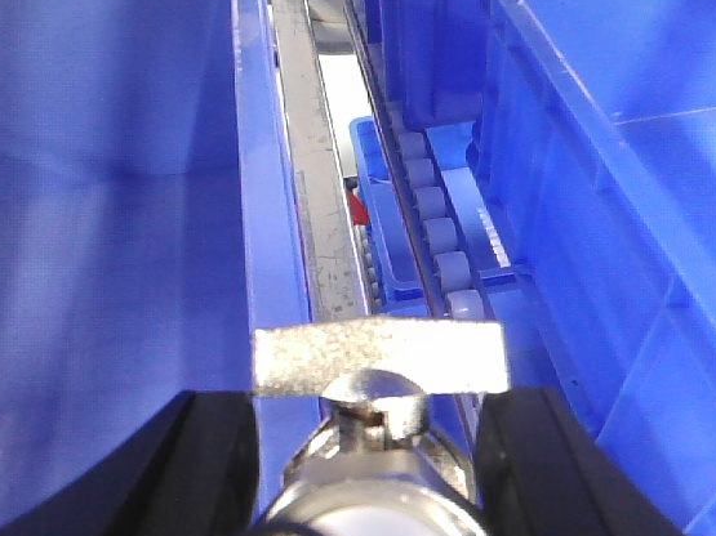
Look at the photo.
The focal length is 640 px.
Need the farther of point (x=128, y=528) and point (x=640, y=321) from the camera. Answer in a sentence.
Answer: Looking at point (x=128, y=528) and point (x=640, y=321), the one further back is point (x=640, y=321).
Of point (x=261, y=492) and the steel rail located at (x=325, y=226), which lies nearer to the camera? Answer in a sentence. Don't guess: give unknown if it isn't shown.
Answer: Out of point (x=261, y=492) and the steel rail located at (x=325, y=226), closest to the camera is point (x=261, y=492).
